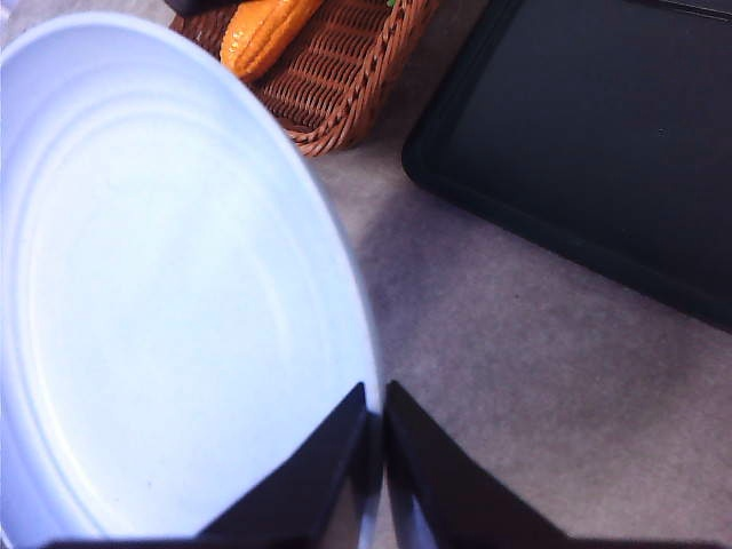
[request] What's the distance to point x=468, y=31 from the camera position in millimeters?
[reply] Approximately 348 millimetres.
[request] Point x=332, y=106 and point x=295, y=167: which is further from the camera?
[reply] Point x=332, y=106.
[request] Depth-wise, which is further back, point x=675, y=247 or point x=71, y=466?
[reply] Point x=675, y=247.
